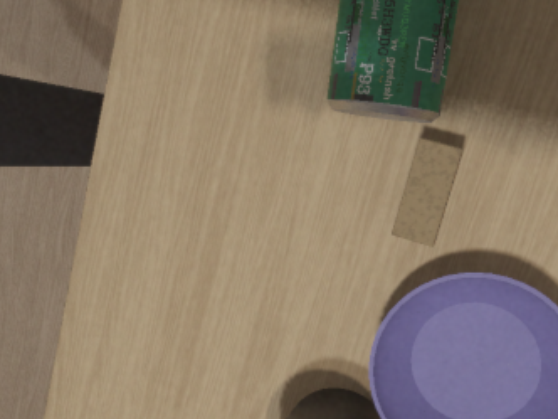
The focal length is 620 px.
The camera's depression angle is 72°.
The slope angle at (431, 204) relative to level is 0°.
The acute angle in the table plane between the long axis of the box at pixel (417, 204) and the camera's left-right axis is 75°.
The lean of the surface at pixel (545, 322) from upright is 40°.
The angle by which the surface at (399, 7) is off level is 10°.
